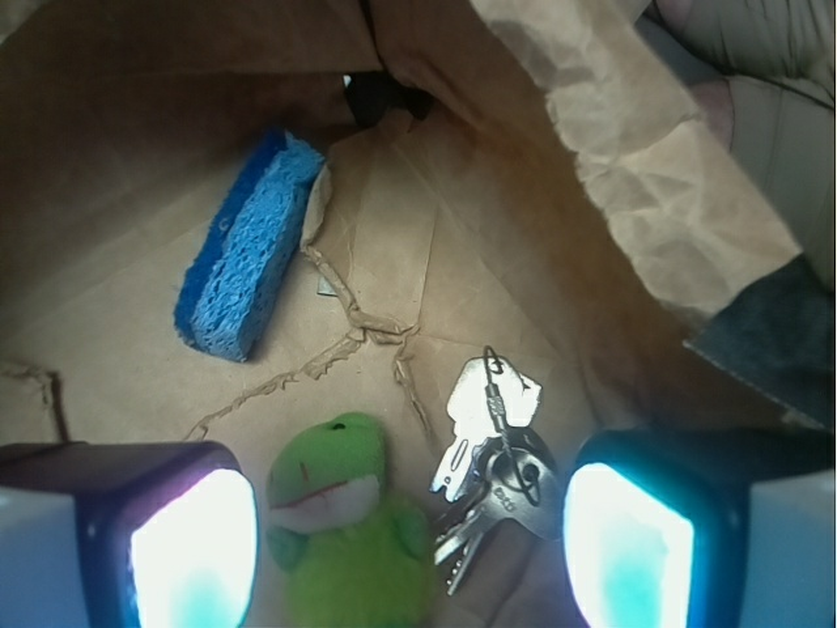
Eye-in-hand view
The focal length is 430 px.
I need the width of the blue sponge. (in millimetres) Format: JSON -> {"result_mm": 29}
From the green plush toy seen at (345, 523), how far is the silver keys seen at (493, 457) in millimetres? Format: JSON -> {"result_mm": 58}
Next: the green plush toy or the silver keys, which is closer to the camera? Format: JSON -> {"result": "green plush toy"}
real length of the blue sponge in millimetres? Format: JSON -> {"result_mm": 73}
